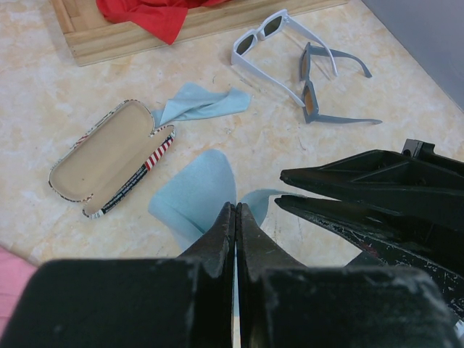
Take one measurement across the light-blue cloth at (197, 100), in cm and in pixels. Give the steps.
Physical size: about 13.3 cm
Edge pixels: (165, 106), (245, 92)
Apparent size = sqrt((245 - 165)^2 + (106 - 92)^2) = 81 px
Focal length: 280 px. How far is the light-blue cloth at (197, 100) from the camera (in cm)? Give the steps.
Distance from the camera = focal length * physical size / apparent size = 280 * 13.3 / 81 = 46.0 cm
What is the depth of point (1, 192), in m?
0.36
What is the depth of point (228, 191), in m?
0.16
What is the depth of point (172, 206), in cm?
17.3
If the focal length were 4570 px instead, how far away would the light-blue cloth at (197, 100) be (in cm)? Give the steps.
Distance from the camera = focal length * physical size / apparent size = 4570 * 13.3 / 81 = 750.4 cm
